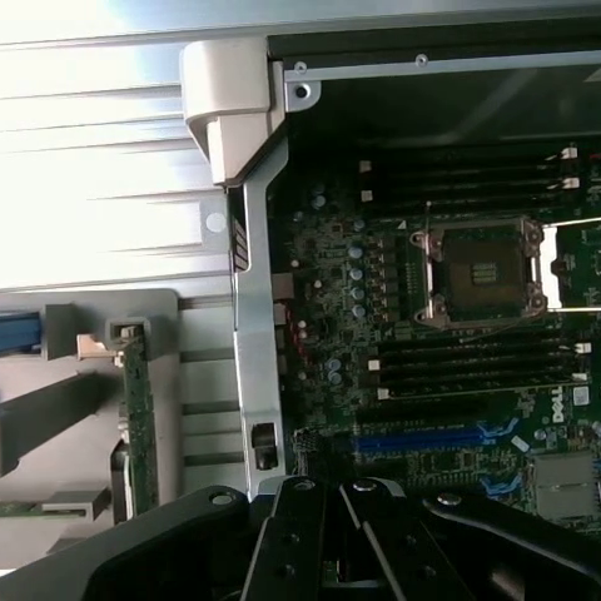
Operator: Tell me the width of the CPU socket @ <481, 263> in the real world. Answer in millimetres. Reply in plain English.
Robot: The width across the CPU socket @ <481, 263> works out to 82 millimetres.
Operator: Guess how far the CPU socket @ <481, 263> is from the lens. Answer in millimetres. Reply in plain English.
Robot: From where the picture was taken, the CPU socket @ <481, 263> is about 350 millimetres away.
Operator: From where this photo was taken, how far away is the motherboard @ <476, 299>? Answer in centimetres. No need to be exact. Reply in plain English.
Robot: The z-distance from the camera to the motherboard @ <476, 299> is 35 centimetres.
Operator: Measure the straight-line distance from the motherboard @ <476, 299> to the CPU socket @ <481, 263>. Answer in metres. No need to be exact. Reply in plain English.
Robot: The Euclidean distance from the motherboard @ <476, 299> to the CPU socket @ <481, 263> measures 0.03 metres.
